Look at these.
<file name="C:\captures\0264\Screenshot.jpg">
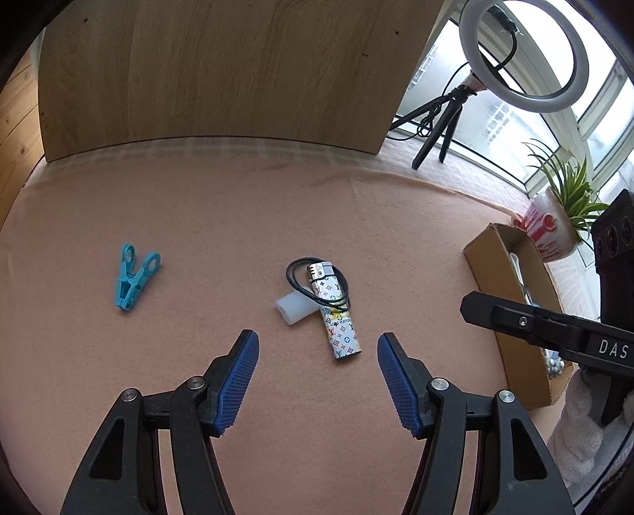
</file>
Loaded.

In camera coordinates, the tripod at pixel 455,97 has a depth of 0.306 metres.
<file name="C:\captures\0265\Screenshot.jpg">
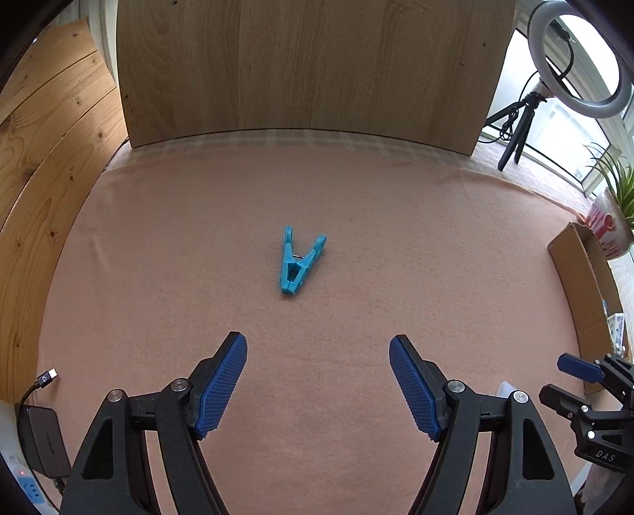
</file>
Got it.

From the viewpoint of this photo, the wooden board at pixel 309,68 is 0.230 metres away.
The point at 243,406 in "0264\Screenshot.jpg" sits 0.149 metres from the camera.
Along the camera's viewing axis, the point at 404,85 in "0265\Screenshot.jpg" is 0.249 metres out.
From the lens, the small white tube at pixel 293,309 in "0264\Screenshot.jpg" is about 0.189 metres away.
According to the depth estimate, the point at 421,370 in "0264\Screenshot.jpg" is 0.083 metres from the camera.
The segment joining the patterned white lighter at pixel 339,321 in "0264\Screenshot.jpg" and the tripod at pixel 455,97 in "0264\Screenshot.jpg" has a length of 0.436 metres.
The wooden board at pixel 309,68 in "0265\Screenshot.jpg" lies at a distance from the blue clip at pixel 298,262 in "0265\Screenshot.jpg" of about 0.254 metres.
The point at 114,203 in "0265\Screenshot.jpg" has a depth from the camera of 0.207 metres.
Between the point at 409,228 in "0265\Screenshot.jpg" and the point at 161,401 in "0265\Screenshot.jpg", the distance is 0.239 metres.
